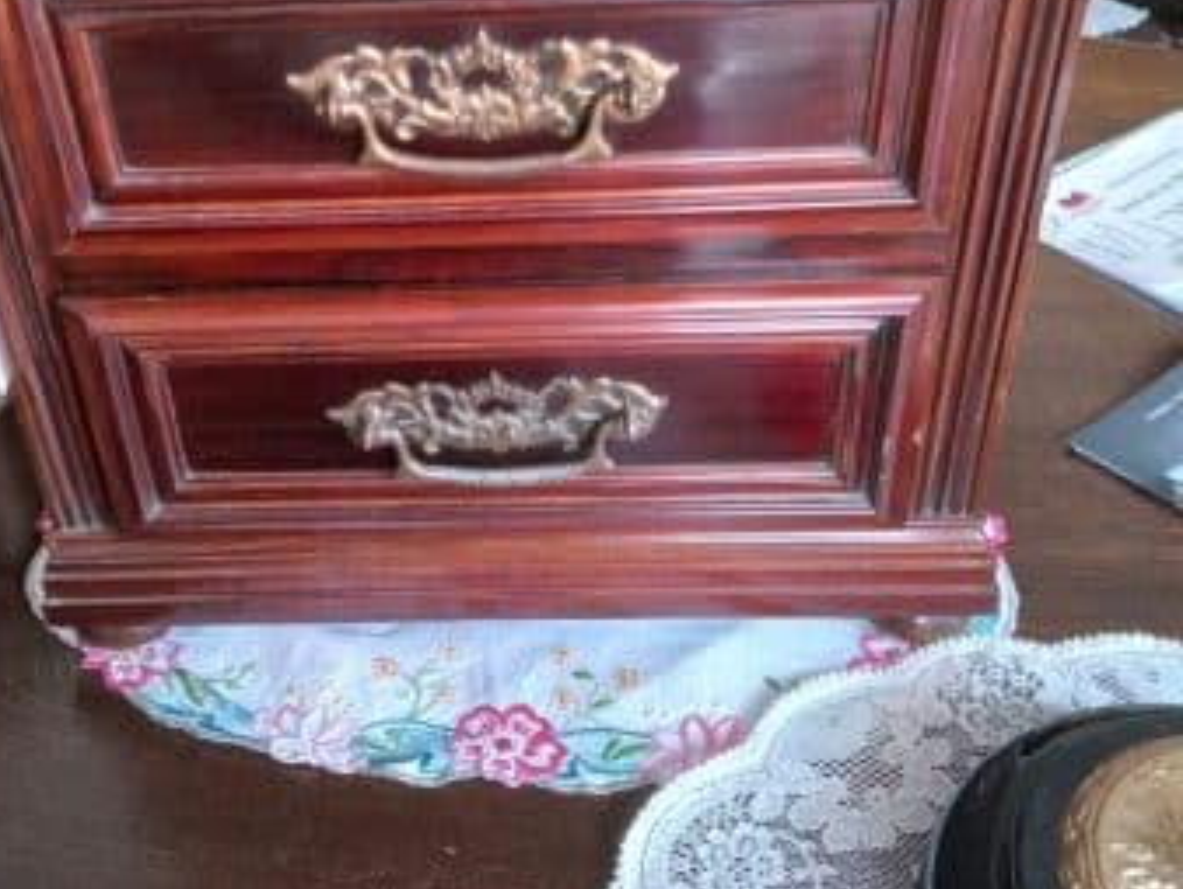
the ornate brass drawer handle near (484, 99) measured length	13.9 cm.
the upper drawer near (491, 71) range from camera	66.6 cm.
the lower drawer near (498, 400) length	35.0 cm.
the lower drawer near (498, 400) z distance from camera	75.0 cm.
